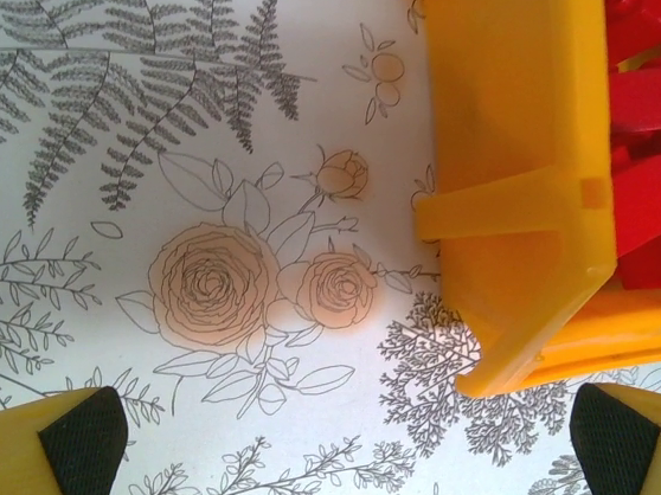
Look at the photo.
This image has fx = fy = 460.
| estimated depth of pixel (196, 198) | 14.8 cm |
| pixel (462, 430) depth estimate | 17.2 cm |
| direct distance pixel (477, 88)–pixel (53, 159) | 12.8 cm |
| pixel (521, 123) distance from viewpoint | 11.7 cm |
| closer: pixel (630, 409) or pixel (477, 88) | Pixel (630, 409) |
